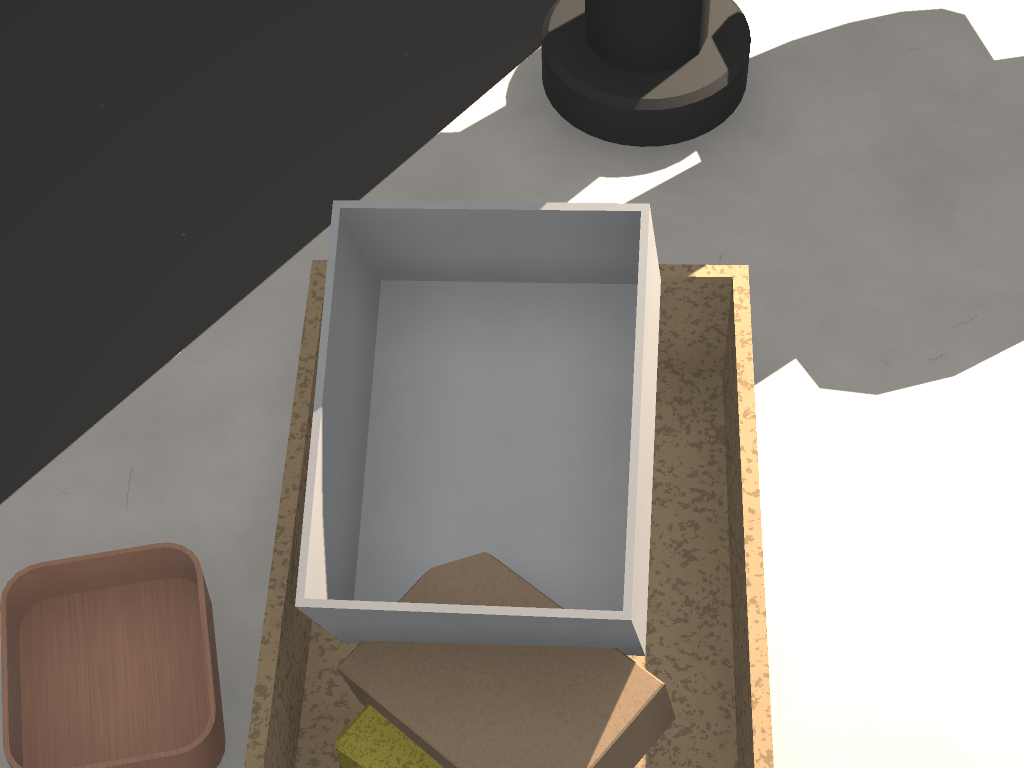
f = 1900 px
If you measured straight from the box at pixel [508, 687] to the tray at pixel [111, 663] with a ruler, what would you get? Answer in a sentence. distance from the box at pixel [508, 687] to the tray at pixel [111, 663] is roughly 19.1 centimeters
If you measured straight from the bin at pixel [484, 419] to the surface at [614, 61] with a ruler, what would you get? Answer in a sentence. distance from the bin at pixel [484, 419] to the surface at [614, 61] is roughly 28.2 centimeters
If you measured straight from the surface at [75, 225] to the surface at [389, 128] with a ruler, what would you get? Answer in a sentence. distance from the surface at [75, 225] to the surface at [389, 128] is roughly 38.7 centimeters
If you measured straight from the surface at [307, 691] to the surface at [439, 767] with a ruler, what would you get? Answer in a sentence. distance from the surface at [307, 691] to the surface at [439, 767] is roughly 8.2 centimeters
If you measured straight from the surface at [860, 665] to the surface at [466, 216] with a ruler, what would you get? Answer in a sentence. distance from the surface at [860, 665] to the surface at [466, 216] is roughly 26.4 centimeters
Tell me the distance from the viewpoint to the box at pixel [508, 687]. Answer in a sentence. The box at pixel [508, 687] appears at a camera distance of 75.1 centimeters.
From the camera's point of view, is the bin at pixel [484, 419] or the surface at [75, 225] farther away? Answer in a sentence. Of the surface at [75, 225] and the bin at pixel [484, 419], the more remote from the camera is the surface at [75, 225].
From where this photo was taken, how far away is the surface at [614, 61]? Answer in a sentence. The distance from the camera to the surface at [614, 61] is 100.3 centimeters.
